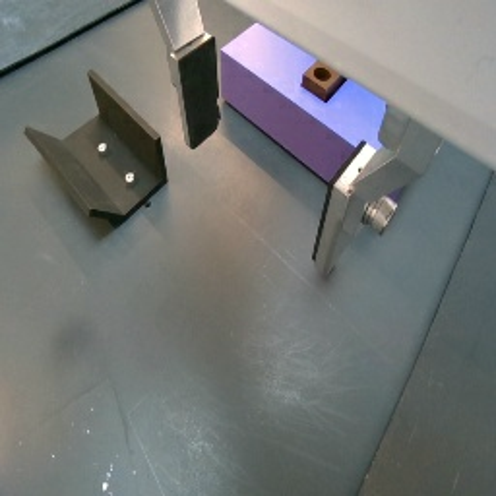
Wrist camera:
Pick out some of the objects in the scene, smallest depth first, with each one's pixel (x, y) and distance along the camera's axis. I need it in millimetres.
black metal bracket: [111, 165]; 334 mm
brown square nut: [320, 80]; 334 mm
purple rectangular block: [262, 72]; 335 mm

